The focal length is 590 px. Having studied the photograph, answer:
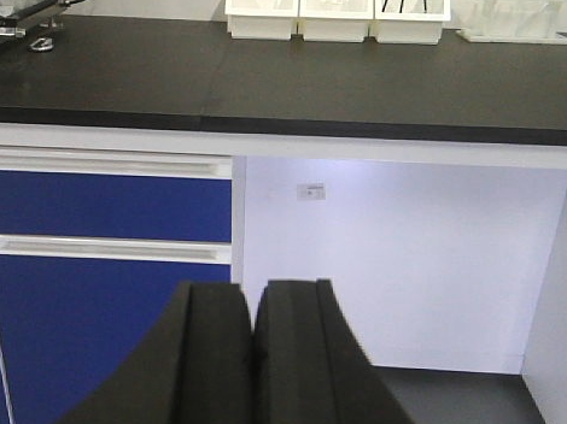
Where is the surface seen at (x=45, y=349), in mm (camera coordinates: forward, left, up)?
(1002, 398, -230)

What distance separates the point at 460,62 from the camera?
44.25 inches

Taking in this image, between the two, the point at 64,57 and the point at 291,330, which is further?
the point at 64,57

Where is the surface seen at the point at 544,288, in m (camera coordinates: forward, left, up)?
(1.353, -0.564, -0.164)

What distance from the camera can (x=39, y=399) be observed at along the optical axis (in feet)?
3.451

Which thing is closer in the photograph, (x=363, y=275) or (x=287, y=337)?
(x=287, y=337)

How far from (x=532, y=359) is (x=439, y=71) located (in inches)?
29.06

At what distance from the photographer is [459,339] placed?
1440 mm

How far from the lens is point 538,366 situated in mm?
1383

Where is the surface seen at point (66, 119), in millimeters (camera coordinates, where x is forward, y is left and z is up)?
(802, 297, 126)

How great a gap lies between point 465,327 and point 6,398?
973mm

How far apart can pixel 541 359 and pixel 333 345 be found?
142.0 centimetres

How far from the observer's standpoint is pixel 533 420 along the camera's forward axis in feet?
4.541

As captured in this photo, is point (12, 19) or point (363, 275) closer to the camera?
point (12, 19)

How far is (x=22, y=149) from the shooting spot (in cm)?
84.0

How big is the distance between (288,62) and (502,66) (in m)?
0.385

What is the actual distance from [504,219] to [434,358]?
0.387 metres

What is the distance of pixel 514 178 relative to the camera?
4.089 ft

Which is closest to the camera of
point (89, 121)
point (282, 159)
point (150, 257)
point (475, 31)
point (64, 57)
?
point (89, 121)

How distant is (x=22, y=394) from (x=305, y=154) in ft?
2.172

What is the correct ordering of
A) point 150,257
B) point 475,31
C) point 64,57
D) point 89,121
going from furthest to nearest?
point 475,31 → point 64,57 → point 150,257 → point 89,121

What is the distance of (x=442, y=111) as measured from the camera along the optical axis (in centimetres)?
85.0

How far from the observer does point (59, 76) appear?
0.927 m
